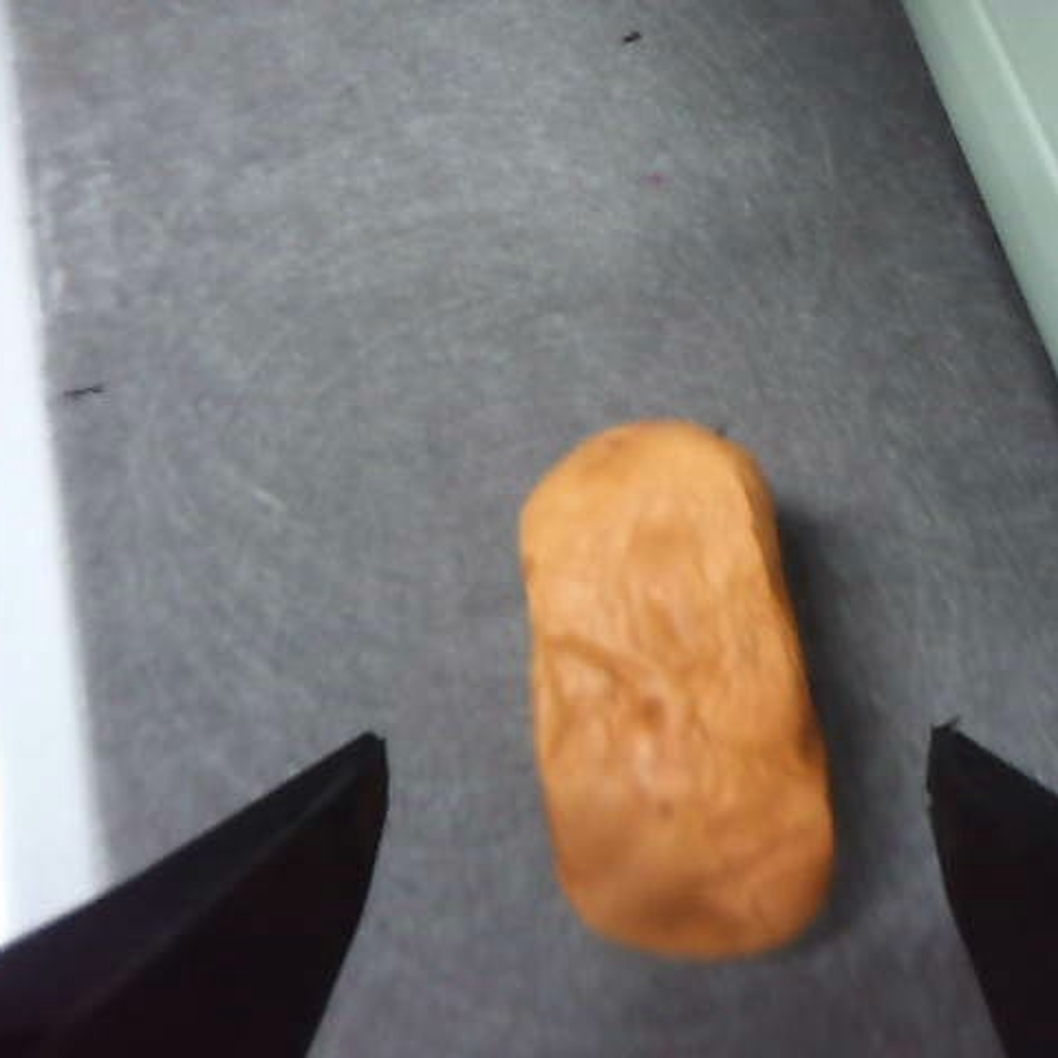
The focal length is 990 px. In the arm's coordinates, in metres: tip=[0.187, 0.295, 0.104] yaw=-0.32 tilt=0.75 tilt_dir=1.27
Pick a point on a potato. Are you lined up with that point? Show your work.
Potato: pixel (673, 686)
Where the gripper would land if lowered vertically: (664, 801)
Gap right in the picture: about 0.001 m
Gap up in the picture: about 0.018 m
Picture right, in the arm's axes = (cos(yaw), sin(yaw)) = (cos(-0.32), sin(-0.32)) = (0.949, -0.315)
Picture up, in the arm's axes = (-sin(yaw), cos(yaw)) = (0.315, 0.949)
Move = gap right * picture right + gap up * picture up = 0.001 * (0.949, -0.315) + 0.018 * (0.315, 0.949) = (0.007, 0.017) m
Goal = tip + move = (0.187, 0.295) + (0.007, 0.017) = (0.194, 0.312) m
Length of the move = sqrt(0.007^2 + 0.017^2) = 0.018 m
Lined up (within 0.02 m)? 0.018 < 0.02, so yes
